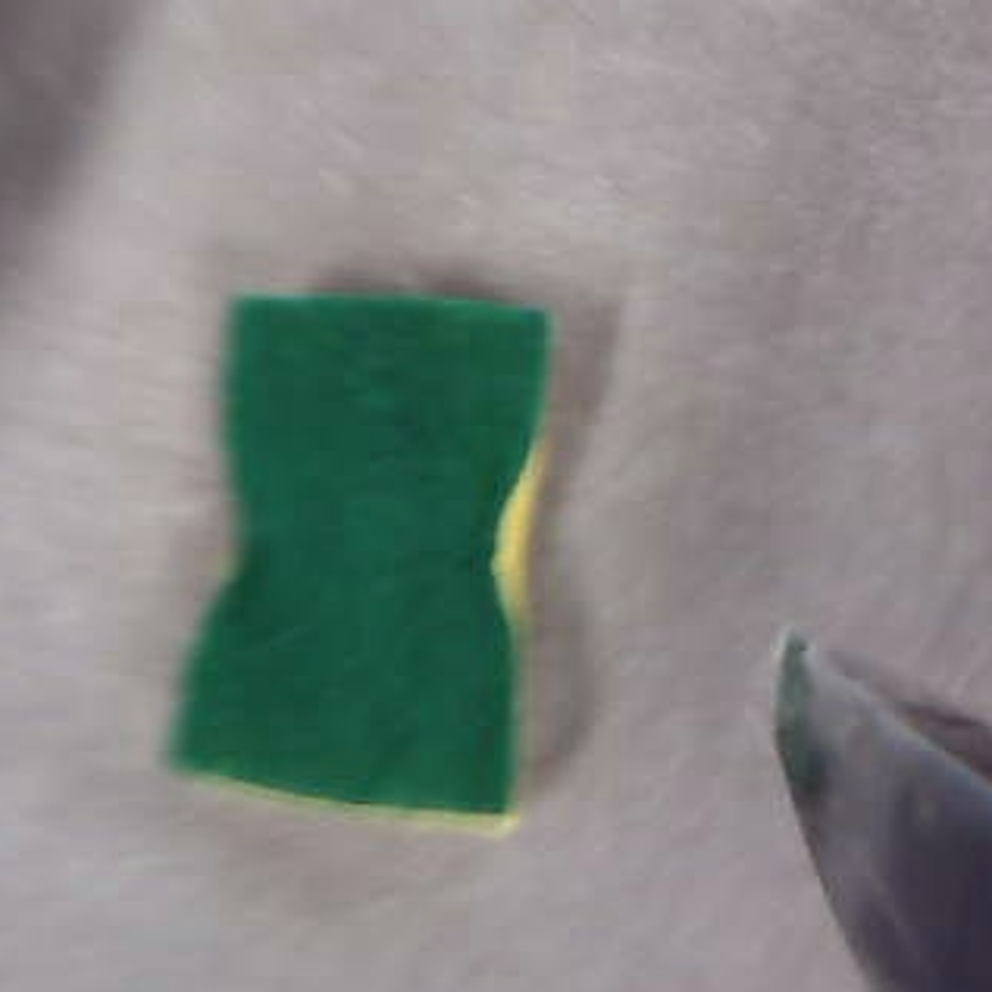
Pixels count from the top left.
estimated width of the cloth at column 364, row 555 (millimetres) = 60
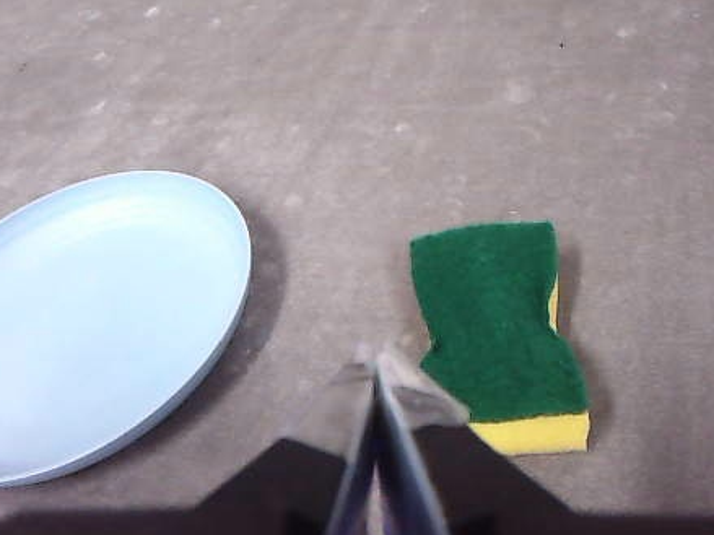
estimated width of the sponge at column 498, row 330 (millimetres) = 58
